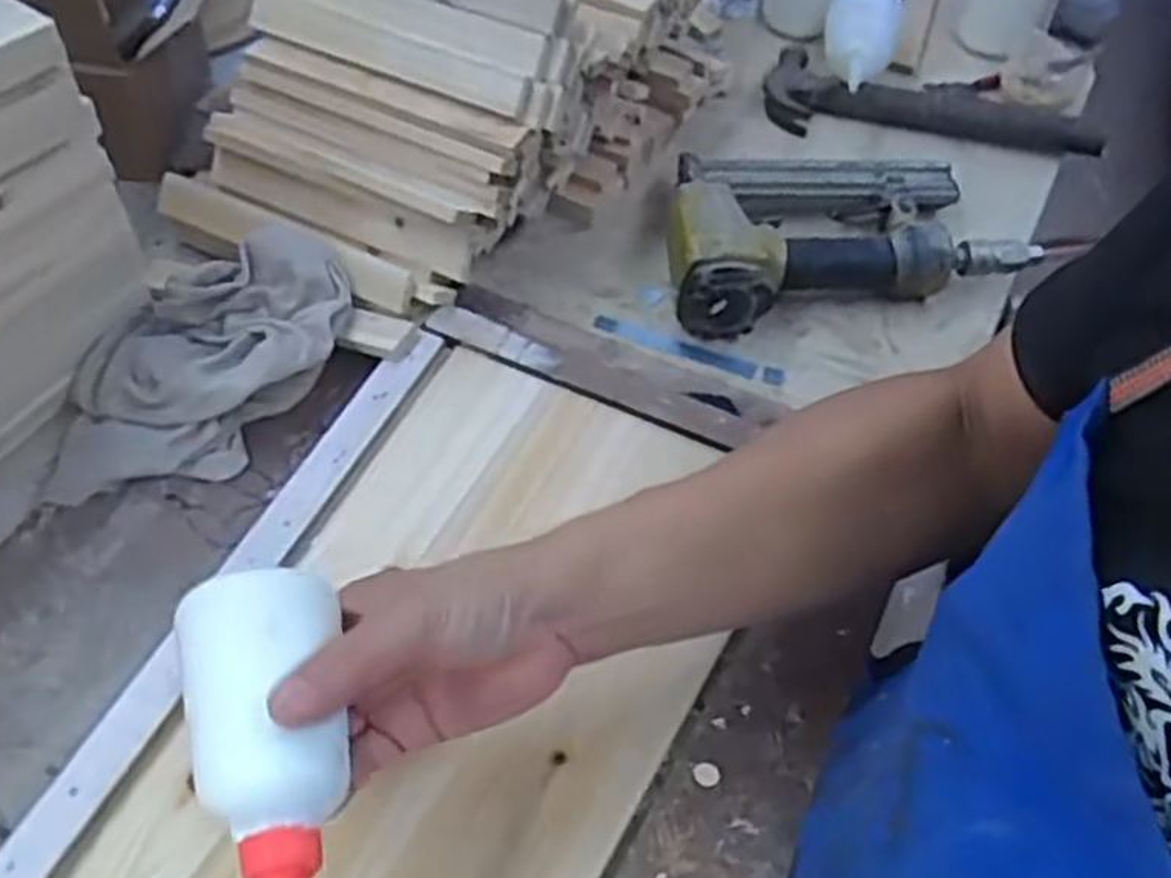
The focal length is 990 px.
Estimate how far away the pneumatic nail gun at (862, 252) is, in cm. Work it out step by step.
Edges: (666, 247), (1051, 247)
Real size: about 27.2 cm
Size in the image = 1051 - 666 = 385 px
Depth = focal length * real size / size in the image = 990 * 27.2 / 385 = 69.9 cm
